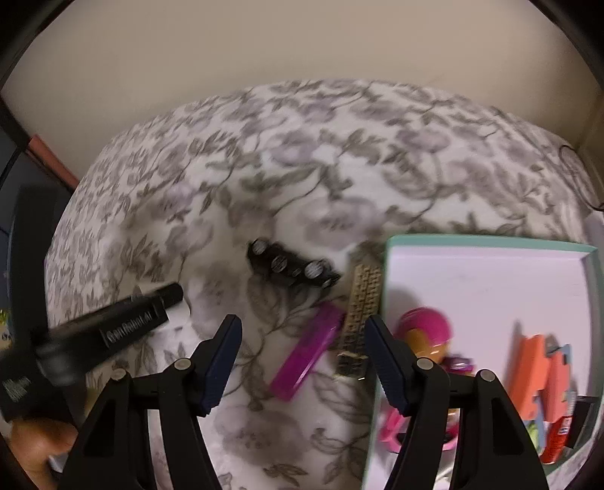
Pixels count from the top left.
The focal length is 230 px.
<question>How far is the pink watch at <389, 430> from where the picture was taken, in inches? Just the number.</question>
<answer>3.8</answer>
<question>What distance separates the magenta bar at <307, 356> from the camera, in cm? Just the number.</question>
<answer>15.3</answer>
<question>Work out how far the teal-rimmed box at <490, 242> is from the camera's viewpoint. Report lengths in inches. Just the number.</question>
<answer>5.4</answer>
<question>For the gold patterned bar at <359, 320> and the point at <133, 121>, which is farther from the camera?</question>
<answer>point at <133, 121></answer>
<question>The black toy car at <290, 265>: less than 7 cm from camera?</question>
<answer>No</answer>
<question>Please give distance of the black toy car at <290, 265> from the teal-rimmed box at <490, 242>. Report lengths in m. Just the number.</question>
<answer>0.159</answer>
